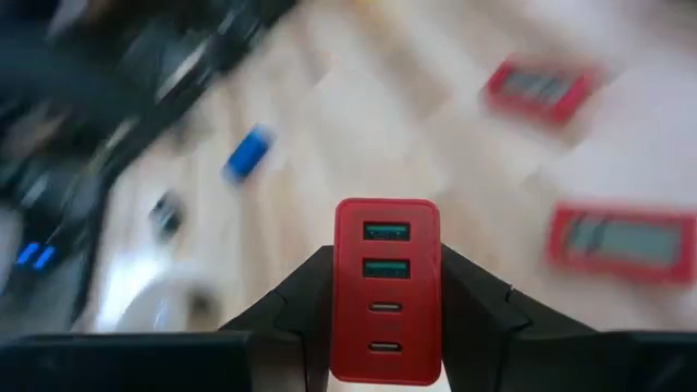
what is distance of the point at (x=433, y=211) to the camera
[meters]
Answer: It's roughly 0.089 m from the lens.
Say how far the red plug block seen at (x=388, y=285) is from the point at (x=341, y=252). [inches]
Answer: It's about 0.6 in.
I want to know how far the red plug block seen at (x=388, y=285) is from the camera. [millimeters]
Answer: I'd estimate 86 mm.
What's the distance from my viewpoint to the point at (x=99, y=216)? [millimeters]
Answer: The point at (x=99, y=216) sits about 641 mm away.
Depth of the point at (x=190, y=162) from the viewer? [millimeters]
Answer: About 537 mm.
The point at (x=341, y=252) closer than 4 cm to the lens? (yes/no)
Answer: No
